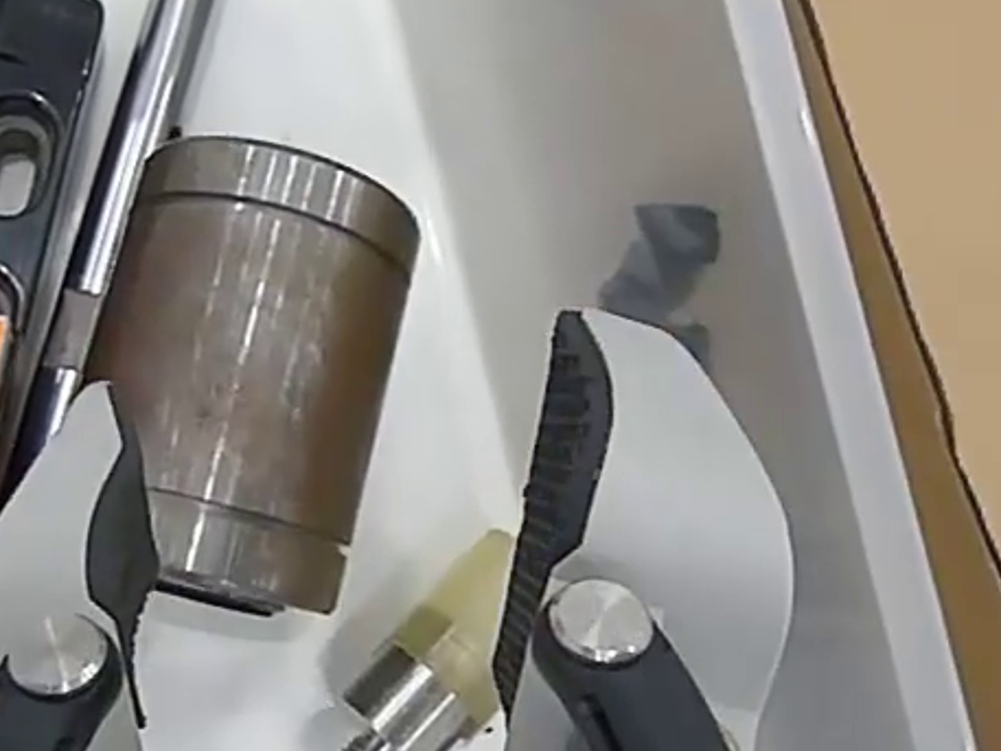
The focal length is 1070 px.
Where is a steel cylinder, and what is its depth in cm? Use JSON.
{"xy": [261, 353], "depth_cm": 16.8}
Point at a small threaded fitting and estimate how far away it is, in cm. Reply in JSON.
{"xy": [412, 701], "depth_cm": 19.4}
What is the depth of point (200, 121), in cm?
21.6
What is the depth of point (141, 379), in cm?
17.0
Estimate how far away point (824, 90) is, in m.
0.147
